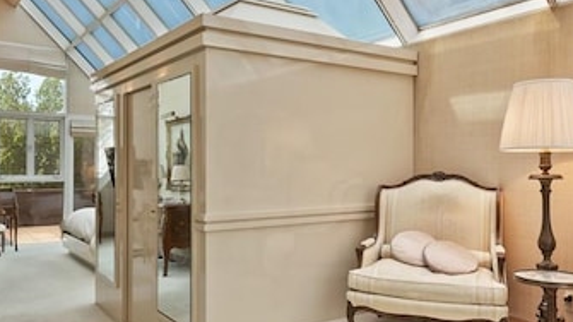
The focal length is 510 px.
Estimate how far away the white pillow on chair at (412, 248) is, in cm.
338.5
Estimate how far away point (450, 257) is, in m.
3.168
